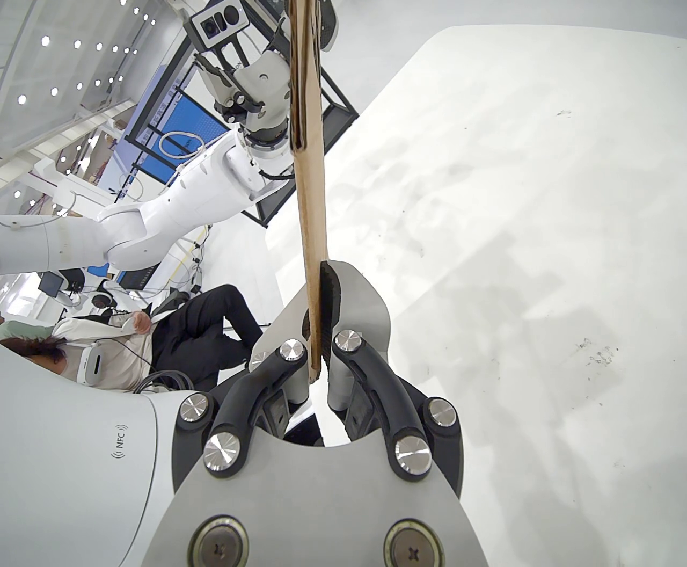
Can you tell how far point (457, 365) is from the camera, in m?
roughly 0.248 m
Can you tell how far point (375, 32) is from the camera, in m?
roughly 2.466 m
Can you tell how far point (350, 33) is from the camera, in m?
roughly 2.962 m
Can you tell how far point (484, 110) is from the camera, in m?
roughly 0.343 m
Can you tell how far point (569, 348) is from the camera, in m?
roughly 0.192 m
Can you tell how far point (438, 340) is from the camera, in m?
roughly 0.271 m
